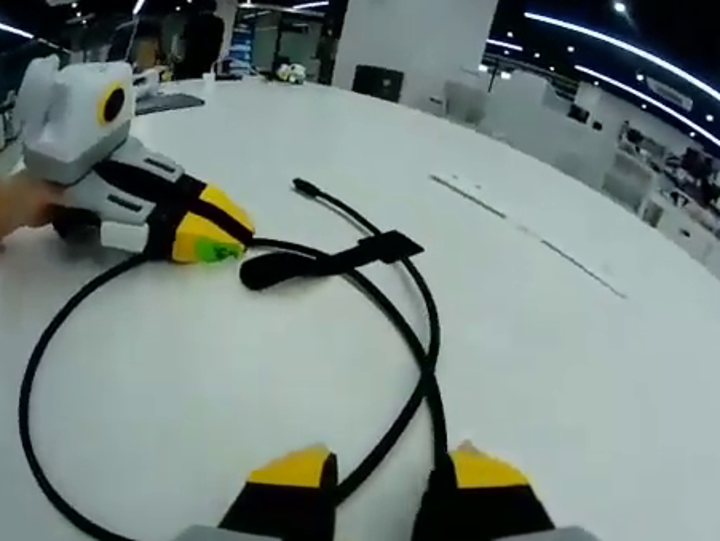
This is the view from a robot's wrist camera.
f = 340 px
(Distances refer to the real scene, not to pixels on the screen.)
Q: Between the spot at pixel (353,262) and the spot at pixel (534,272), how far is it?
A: Looks like 173 millimeters.
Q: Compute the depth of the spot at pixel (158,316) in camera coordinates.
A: Estimated at 167 millimeters.
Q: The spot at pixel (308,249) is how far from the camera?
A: It's 241 millimeters away.
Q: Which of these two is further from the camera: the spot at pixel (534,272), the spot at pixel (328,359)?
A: The spot at pixel (534,272) is the farther one.
